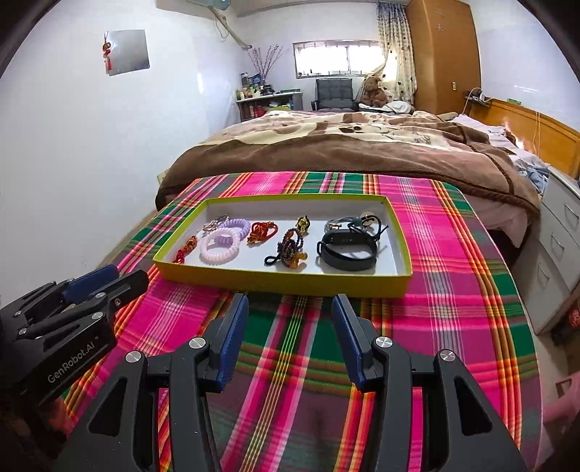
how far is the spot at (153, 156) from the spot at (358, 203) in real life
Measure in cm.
That's roughly 167.3 centimeters.
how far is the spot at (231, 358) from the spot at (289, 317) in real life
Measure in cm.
That's roughly 12.4 centimeters.
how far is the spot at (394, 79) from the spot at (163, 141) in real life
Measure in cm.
That's roughly 263.3 centimeters.
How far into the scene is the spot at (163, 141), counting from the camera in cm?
144.3 centimeters.
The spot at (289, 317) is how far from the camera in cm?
The depth is 19.8 centimeters.
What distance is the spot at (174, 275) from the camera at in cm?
Somewhere near 23.7 centimeters.
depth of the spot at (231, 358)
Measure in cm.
Close to 7.9 centimeters.
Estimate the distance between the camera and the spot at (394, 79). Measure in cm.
194.1 centimeters, roughly.
